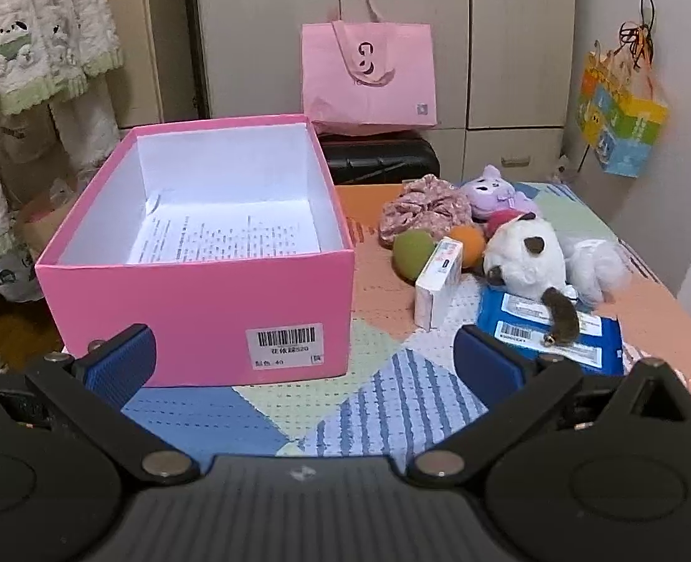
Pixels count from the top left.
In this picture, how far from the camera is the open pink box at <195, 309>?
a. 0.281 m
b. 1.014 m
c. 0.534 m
a
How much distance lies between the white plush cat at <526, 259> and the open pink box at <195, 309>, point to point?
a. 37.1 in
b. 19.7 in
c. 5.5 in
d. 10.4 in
d
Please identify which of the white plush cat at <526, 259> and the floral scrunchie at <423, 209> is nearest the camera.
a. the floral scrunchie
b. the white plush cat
b
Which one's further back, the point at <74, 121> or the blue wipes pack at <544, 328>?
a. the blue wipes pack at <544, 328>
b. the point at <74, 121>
b
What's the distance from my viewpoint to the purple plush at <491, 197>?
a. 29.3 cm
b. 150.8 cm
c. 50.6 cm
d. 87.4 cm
c
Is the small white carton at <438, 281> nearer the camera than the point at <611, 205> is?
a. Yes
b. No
a
